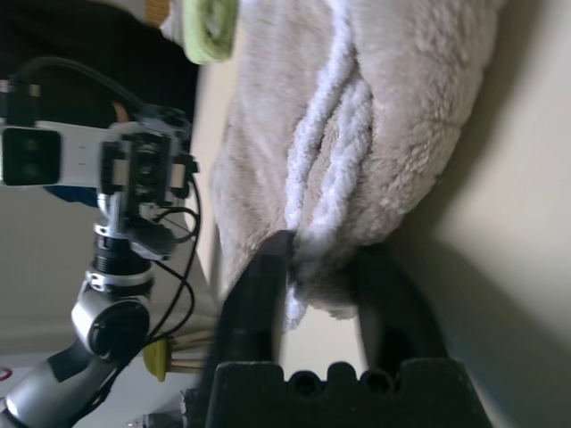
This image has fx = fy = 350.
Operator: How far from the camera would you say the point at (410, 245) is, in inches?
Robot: 4.5 in
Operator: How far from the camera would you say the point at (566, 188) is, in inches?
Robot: 2.9 in
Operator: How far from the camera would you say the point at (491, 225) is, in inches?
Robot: 3.5 in
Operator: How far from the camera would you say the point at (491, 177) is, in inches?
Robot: 3.6 in
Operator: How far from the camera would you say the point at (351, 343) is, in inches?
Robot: 5.6 in
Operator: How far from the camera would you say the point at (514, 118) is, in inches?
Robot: 3.4 in
